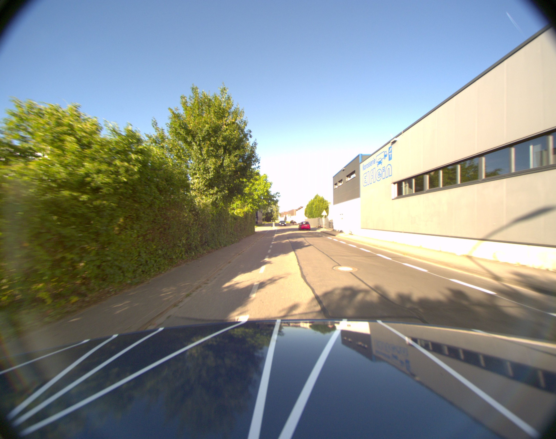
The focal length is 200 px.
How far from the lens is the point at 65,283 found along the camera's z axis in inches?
142

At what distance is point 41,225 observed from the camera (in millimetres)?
3049

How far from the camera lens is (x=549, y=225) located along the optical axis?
227 inches

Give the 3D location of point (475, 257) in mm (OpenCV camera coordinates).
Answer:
(8033, 1450, 7989)

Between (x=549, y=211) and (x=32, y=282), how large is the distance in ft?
39.9

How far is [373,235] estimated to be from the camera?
1688cm

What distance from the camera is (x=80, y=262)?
3.93 meters

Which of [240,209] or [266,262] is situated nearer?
[266,262]

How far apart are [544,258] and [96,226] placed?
11989mm

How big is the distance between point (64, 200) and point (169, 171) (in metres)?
2.75

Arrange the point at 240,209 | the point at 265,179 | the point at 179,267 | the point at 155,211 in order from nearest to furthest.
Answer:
the point at 155,211 → the point at 179,267 → the point at 240,209 → the point at 265,179

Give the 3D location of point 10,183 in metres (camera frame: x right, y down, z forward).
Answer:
(-4.37, -0.62, 3.18)

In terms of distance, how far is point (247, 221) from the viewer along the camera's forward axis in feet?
67.7

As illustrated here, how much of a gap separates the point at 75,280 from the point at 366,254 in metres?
10.9

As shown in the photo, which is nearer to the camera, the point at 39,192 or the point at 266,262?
the point at 39,192

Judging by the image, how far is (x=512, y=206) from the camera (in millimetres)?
6662

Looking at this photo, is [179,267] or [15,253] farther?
[179,267]

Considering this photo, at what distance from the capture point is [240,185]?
12.5 metres

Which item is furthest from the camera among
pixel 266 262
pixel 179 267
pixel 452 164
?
pixel 452 164

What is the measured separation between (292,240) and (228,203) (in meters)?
7.32

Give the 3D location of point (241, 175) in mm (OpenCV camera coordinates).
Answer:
(-2112, -2594, 10907)

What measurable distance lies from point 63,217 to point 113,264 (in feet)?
4.43

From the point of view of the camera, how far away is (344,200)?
24.6m
